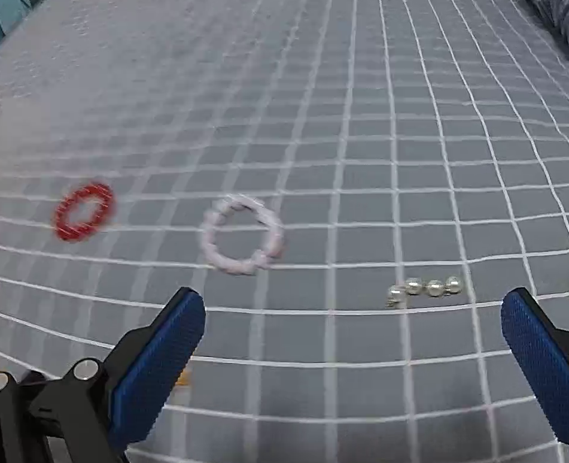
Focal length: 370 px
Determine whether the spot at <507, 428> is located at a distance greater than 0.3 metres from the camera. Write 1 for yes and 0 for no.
0

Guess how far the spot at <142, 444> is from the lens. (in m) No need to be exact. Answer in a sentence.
The spot at <142, 444> appears at a camera distance of 0.21 metres.

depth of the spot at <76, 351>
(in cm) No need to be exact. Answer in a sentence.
From the lens, the spot at <76, 351> is about 25 centimetres away.

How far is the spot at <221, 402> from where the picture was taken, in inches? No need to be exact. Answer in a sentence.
The spot at <221, 402> is at a depth of 9 inches.

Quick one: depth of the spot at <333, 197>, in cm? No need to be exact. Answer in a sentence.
The distance from the camera to the spot at <333, 197> is 31 centimetres.

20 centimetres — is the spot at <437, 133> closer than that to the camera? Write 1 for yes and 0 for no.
0

